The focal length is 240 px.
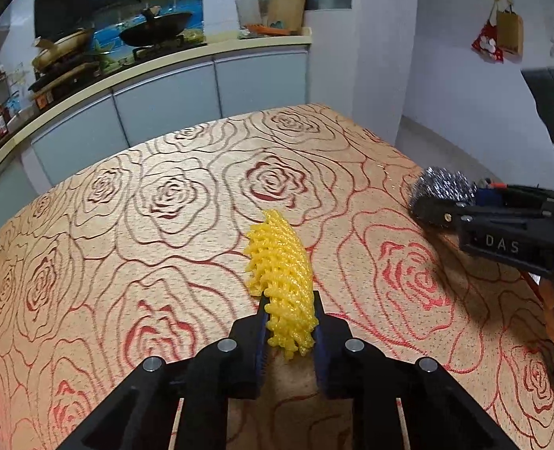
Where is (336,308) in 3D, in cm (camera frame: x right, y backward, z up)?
(3.5, -13.4, -4.9)

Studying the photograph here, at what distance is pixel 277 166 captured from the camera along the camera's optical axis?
236 mm

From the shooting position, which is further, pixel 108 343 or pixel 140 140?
pixel 140 140

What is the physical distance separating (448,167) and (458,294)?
185.5 centimetres

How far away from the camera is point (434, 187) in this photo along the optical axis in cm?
15.7

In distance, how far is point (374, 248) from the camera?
16.3 centimetres

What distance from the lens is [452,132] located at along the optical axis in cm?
154.8

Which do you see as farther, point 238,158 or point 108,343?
point 238,158

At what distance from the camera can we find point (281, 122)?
318 millimetres

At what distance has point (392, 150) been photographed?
260 mm

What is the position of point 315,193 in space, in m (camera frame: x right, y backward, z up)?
(0.033, -0.206, 0.027)

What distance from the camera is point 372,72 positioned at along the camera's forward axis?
68.6 centimetres

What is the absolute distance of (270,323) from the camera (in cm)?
9.3

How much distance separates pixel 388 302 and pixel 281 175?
0.146m

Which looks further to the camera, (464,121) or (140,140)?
(464,121)

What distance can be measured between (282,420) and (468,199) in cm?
19.7

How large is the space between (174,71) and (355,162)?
2.438ft
